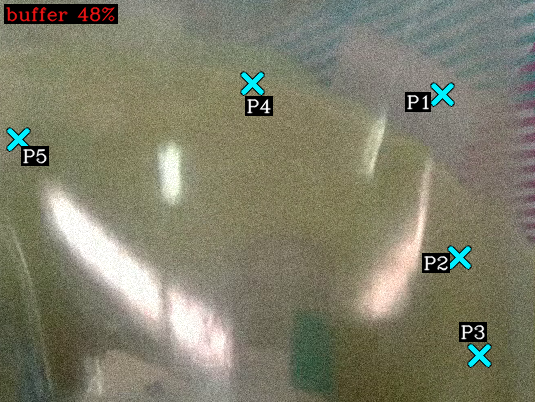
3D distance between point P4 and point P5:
2.9 inches
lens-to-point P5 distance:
7.8 inches
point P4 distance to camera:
8.0 inches
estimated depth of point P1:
12.3 inches
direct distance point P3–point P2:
1.3 inches
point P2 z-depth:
7.3 inches
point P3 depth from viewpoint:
7.5 inches
